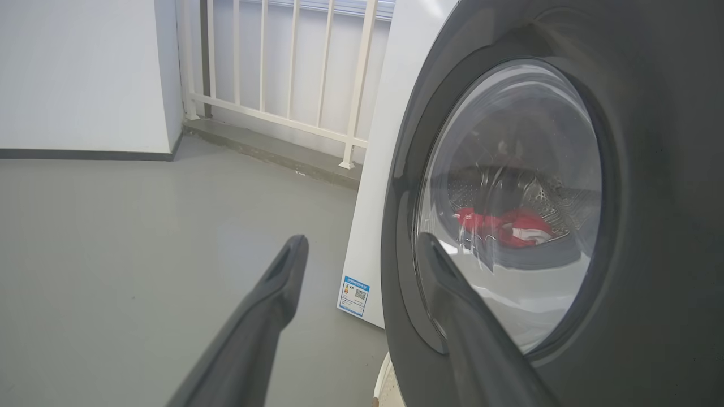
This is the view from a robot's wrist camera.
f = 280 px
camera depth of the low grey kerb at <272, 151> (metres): 1.40
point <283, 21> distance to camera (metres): 1.19
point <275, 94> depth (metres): 1.35
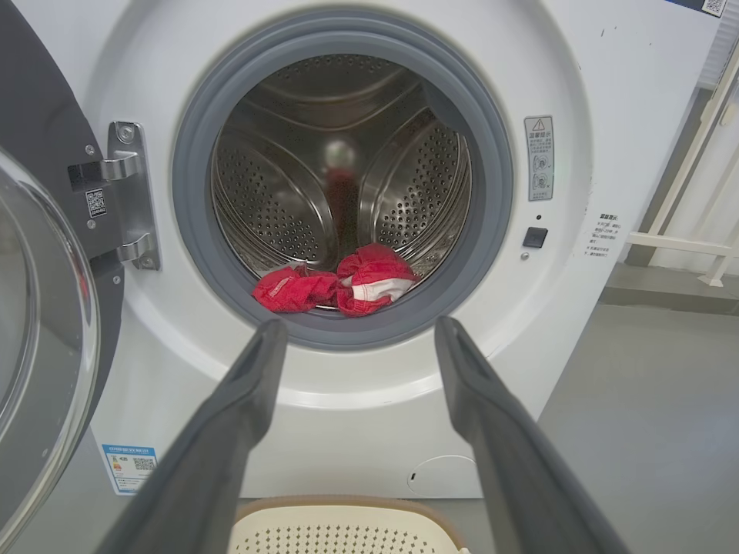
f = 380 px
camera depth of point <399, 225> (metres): 0.75
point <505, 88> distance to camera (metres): 0.33
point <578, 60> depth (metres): 0.31
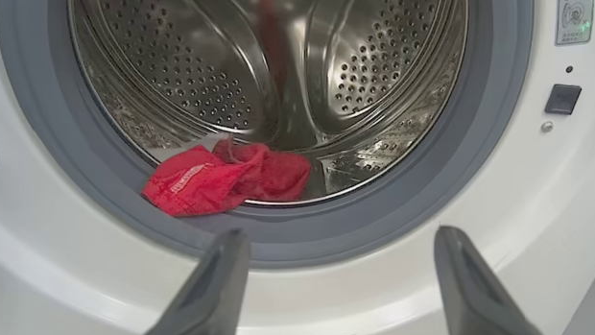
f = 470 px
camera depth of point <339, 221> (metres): 0.40
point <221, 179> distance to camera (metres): 0.40
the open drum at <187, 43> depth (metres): 0.63
